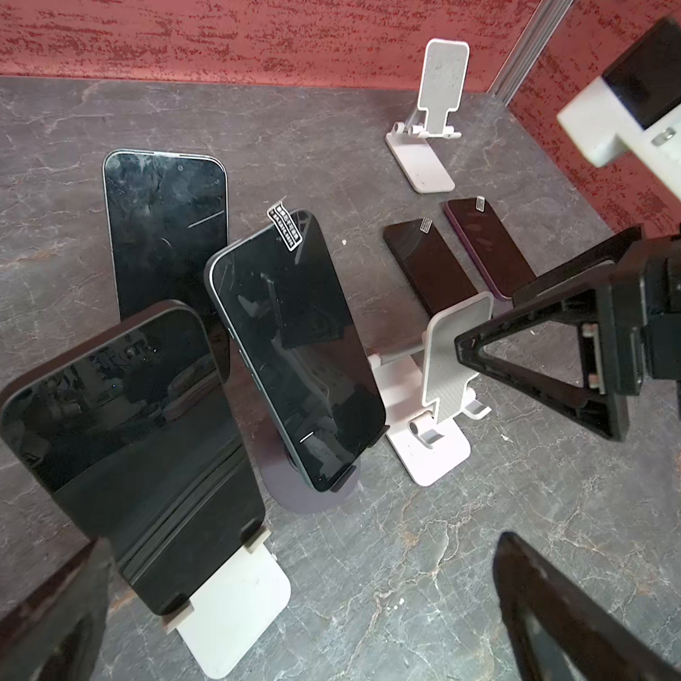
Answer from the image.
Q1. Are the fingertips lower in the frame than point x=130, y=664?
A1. No.

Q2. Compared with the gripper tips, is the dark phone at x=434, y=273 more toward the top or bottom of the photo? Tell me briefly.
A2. The dark phone at x=434, y=273 is nearer the top of the photo than the gripper tips.

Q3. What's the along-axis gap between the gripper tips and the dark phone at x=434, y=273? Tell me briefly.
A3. Approx. 354 millimeters.

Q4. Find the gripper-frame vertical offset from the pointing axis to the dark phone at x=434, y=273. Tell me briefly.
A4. It's 45 millimeters down.

